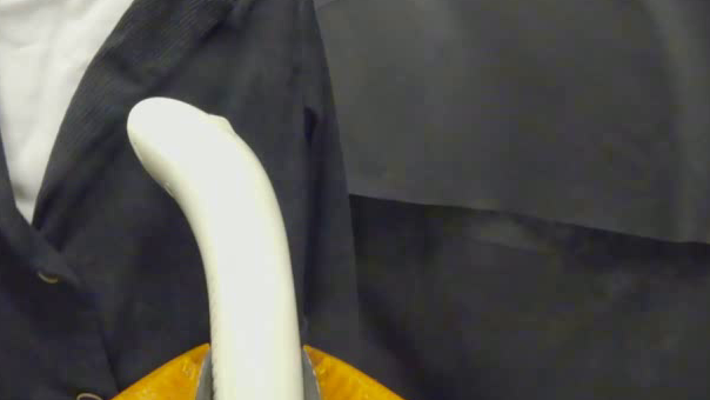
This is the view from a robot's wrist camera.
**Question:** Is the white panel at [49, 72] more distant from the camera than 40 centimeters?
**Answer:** No

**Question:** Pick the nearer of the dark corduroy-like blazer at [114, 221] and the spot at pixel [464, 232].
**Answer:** dark corduroy-like blazer at [114, 221]

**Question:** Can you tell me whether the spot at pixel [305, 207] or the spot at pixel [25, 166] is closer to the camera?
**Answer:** spot at pixel [25, 166]

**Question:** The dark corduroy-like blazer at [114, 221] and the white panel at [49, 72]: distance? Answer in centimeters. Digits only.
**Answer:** 12.3

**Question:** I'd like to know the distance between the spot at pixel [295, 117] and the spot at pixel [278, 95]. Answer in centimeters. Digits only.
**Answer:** 2.4

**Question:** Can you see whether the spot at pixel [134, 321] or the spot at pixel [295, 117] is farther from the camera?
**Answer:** spot at pixel [295, 117]

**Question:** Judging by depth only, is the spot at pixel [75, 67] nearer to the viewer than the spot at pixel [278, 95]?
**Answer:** Yes

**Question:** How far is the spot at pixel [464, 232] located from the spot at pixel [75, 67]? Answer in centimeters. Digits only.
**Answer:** 48.0

